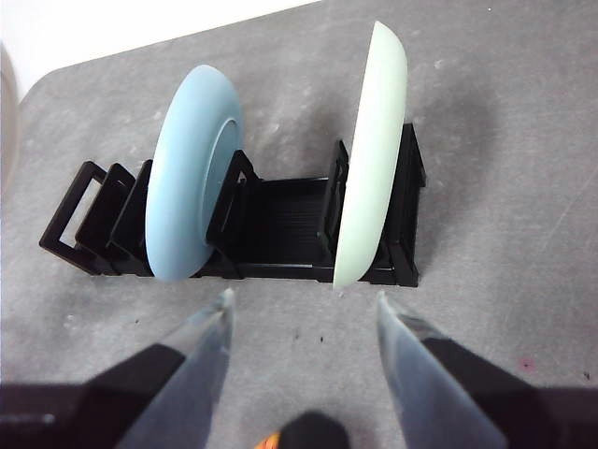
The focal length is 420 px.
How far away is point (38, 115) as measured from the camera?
32.15 inches

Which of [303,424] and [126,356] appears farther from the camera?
[126,356]

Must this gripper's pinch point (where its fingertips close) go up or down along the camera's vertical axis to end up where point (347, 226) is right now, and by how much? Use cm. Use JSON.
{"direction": "up", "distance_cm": 2.4}

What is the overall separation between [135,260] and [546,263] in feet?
1.304

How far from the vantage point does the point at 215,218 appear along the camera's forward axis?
38.9 cm

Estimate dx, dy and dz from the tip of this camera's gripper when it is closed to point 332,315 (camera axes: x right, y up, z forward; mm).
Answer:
(23, -57, 245)

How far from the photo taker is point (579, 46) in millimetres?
429

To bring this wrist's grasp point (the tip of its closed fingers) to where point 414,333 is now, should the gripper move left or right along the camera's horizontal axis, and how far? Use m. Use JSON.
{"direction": "right", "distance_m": 0.026}

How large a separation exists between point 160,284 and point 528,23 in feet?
1.654

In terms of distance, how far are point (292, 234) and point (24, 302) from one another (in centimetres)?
37.5

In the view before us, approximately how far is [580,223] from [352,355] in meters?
0.213

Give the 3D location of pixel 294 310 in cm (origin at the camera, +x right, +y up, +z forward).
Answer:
(-1.1, -8.2, 39.5)

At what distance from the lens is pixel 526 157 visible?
1.268 feet

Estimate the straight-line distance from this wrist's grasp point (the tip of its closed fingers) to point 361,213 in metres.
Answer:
0.124

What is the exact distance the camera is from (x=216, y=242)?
39.0cm

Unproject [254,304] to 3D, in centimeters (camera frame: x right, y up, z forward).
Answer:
(-5.1, -8.0, 41.5)

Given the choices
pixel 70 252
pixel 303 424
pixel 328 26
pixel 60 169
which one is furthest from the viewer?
pixel 60 169

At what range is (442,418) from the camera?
0.292ft

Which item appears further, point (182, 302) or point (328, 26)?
point (328, 26)

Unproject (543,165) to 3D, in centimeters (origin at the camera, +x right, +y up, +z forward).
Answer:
(21.0, 5.2, 37.7)

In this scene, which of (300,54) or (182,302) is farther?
(300,54)

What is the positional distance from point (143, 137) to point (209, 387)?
1.971 feet

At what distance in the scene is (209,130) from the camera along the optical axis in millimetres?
325

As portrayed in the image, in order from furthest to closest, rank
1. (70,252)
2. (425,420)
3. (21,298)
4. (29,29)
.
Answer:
1. (29,29)
2. (21,298)
3. (70,252)
4. (425,420)

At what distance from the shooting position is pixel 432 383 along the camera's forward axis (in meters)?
0.093

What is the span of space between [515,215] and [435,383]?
313 mm

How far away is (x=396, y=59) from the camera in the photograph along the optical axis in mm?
254
